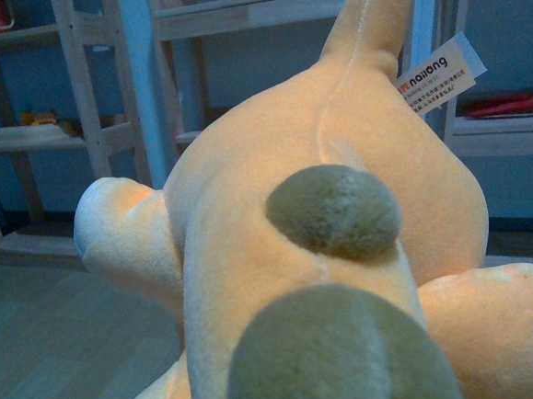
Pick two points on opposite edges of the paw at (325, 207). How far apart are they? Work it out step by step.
True size ≈ 2.3 cm
Endpoints: (271, 194), (400, 226)
Apparent size = √((400 − 271)² + (226 − 194)²) = 133 px
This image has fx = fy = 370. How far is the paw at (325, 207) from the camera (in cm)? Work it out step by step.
Distance from the camera = focal length × true size ÷ apparent size = 370 × 2.3 ÷ 133 = 6.4 cm
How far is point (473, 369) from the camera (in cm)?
9.1
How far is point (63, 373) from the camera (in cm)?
91.0
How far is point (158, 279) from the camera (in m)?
0.117
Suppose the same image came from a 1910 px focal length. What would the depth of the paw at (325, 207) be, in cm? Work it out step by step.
Distance from the camera = focal length × true size ÷ apparent size = 1910 × 2.3 ÷ 133 = 33.0 cm
